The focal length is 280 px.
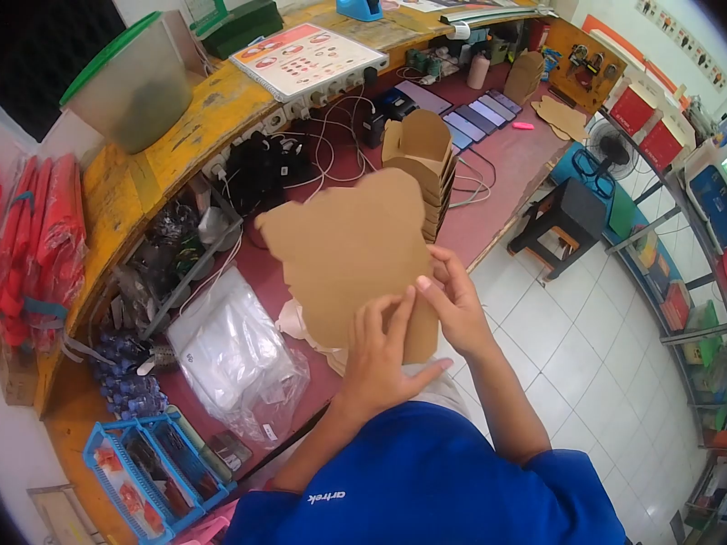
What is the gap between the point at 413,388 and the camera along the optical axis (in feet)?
1.009

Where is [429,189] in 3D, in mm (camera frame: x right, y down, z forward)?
(111, -142, 448)

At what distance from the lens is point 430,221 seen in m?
0.541

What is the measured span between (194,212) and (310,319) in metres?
0.585

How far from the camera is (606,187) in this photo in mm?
1395

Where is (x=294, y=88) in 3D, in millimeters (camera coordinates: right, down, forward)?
(-122, -319, 396)

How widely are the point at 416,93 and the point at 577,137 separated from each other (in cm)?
73.1

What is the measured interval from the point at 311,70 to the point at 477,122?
0.707m

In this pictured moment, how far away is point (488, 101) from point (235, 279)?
3.703 feet

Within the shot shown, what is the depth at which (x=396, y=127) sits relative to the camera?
43.7 centimetres

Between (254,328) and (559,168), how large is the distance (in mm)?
2020

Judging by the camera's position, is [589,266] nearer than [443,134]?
No

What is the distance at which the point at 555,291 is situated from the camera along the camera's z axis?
1.375 metres

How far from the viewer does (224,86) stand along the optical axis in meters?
0.426

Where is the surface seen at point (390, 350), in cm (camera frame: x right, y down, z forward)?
(3.0, 8.9, 31.2)

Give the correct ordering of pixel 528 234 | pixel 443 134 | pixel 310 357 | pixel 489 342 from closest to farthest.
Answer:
pixel 489 342 < pixel 443 134 < pixel 310 357 < pixel 528 234

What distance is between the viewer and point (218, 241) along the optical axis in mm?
706

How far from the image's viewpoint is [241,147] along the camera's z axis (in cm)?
76.3

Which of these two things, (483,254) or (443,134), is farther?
(483,254)

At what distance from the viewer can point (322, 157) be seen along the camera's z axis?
0.832 meters

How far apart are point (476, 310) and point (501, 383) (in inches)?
4.01

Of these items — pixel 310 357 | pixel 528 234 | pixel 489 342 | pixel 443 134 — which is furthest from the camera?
pixel 528 234

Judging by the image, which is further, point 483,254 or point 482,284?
point 482,284
